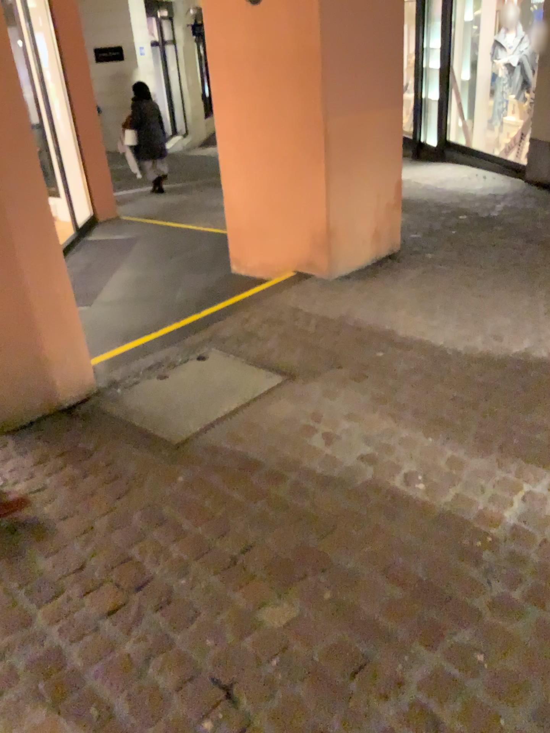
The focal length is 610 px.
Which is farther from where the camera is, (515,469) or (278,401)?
(278,401)

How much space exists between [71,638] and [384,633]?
2.67 feet

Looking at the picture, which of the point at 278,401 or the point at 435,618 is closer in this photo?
the point at 435,618

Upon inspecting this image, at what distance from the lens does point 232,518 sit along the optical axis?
2033 mm

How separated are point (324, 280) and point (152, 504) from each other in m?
2.45

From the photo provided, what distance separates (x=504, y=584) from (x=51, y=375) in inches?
76.2

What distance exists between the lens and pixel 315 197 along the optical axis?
4.02 meters

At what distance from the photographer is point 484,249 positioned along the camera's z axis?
480cm

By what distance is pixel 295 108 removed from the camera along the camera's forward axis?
387 centimetres

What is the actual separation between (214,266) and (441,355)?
2415 mm

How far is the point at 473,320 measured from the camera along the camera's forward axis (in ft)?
11.6

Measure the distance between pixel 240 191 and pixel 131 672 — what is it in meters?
3.55

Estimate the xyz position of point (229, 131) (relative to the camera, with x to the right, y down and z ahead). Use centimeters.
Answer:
(-31, -159, 431)

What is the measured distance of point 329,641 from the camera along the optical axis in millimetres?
1584

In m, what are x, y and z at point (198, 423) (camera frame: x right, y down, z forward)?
(-0.32, 0.28, 2.60)

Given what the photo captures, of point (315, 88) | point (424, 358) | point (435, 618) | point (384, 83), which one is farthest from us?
point (384, 83)

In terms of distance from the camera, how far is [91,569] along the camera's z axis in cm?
182

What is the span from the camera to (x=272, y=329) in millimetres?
3480

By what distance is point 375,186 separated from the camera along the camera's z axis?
4.41m

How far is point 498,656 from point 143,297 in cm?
350

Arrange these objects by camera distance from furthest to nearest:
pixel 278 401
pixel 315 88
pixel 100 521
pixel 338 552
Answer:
pixel 315 88 > pixel 278 401 > pixel 100 521 > pixel 338 552

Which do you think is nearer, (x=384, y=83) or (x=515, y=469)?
(x=515, y=469)

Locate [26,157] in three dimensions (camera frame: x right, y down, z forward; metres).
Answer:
(-0.98, -0.79, 2.42)
